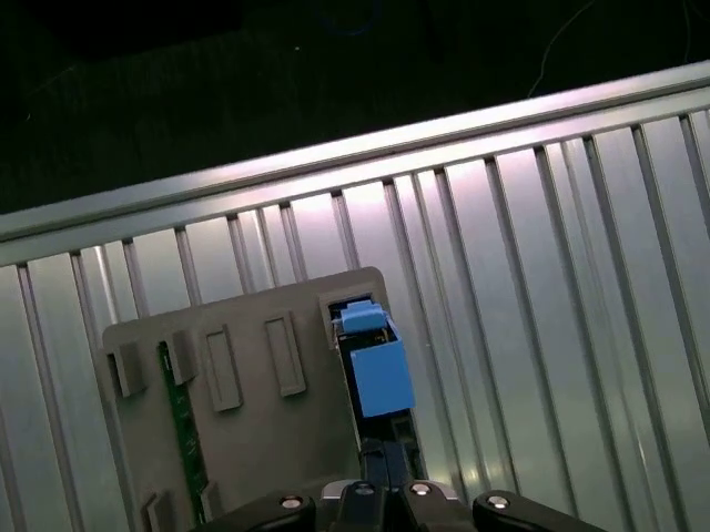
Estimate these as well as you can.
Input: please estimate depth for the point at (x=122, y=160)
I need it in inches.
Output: About 43 inches from the camera.
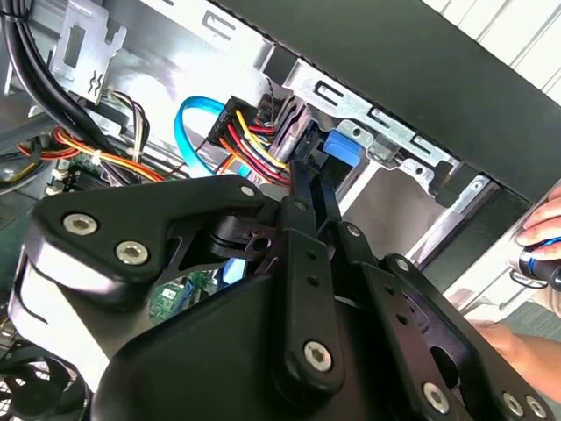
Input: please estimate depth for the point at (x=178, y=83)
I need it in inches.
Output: About 11 inches from the camera.
